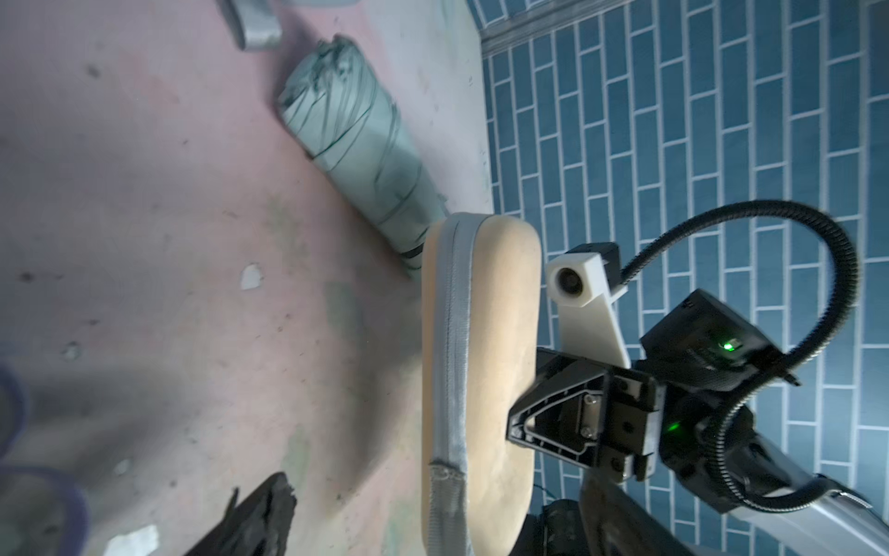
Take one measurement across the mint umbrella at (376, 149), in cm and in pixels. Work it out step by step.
Real size ≈ 5.3 cm
Edges: (331, 183), (405, 128)
Size in pixels = √((405 − 331)² + (183 − 128)²) = 92 px
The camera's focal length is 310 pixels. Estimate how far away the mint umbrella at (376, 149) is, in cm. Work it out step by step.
Distance from the camera = focal length × real size ÷ size in pixels = 310 × 5.3 ÷ 92 = 17.9 cm
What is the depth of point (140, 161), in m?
0.103
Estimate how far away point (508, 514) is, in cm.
17.2
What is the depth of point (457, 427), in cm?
14.4
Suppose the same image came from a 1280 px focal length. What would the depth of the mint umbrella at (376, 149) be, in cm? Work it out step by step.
Distance from the camera = focal length × real size ÷ size in pixels = 1280 × 5.3 ÷ 92 = 73.7 cm
